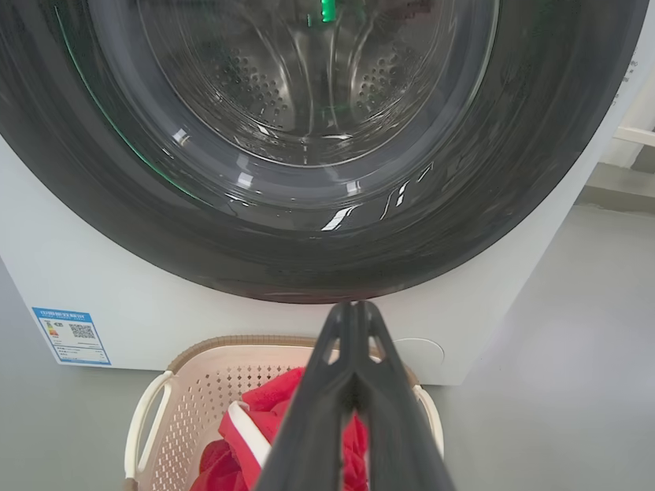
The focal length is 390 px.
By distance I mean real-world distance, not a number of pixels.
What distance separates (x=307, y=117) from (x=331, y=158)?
0.048 m

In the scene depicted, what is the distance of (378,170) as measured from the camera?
41.6cm

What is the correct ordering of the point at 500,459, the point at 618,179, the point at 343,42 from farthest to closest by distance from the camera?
1. the point at 618,179
2. the point at 500,459
3. the point at 343,42

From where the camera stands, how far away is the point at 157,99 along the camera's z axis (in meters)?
0.367

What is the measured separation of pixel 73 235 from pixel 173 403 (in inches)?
7.95

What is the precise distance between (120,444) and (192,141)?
14.74 inches

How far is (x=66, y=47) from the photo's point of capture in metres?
0.314

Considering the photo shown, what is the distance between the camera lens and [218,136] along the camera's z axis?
0.402m

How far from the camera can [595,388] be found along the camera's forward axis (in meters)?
0.707

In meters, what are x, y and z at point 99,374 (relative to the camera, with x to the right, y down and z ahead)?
(-0.314, 0.179, 0.530)

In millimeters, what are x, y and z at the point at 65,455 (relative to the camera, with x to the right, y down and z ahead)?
(-310, 248, 443)

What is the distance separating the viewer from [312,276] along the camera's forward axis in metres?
0.426

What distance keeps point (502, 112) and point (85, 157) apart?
0.375 m

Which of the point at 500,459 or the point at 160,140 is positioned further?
the point at 500,459

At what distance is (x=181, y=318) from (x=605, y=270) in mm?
1158

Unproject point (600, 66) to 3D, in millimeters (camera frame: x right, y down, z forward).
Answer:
(208, -137, 282)

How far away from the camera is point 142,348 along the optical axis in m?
0.514

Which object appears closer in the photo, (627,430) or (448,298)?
(448,298)

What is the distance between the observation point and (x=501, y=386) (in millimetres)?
662

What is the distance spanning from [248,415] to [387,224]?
252 mm

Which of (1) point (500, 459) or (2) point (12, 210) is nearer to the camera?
(2) point (12, 210)

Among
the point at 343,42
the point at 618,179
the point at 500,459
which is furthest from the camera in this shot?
the point at 618,179

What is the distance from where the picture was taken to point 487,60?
339 mm
